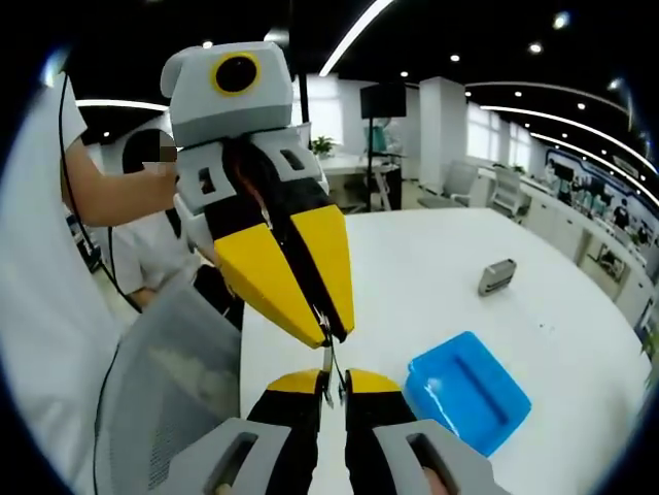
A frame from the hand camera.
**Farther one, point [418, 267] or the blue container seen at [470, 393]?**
Point [418, 267]

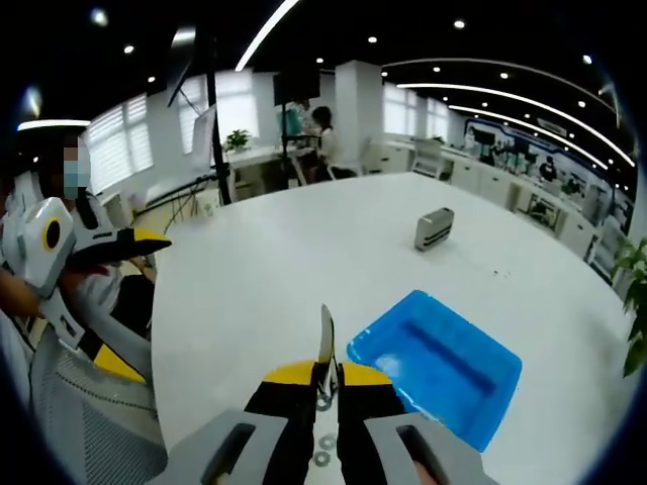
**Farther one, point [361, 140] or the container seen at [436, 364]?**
Point [361, 140]

